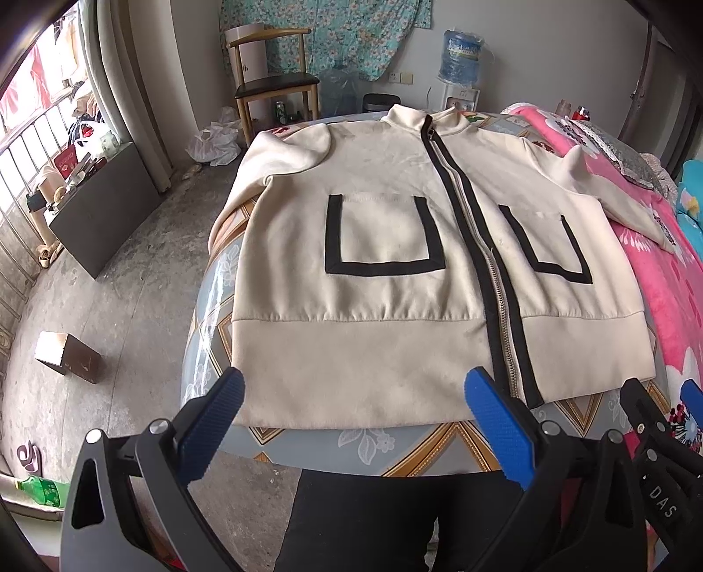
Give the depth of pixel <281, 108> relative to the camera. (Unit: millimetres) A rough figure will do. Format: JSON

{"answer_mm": 1424}

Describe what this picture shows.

A cream zip-up garment with black trim is spread out on a patterned table in a lived-in room, with dark gripper parts with blue pads in the foreground.

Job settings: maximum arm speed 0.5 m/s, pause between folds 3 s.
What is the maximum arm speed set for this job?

0.5 m/s

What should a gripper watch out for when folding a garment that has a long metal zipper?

Avoid snagging or pinching the zipper

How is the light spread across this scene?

Daylight comes in from the left, where the window area is very bright, while the rest of the room is more evenly lit.

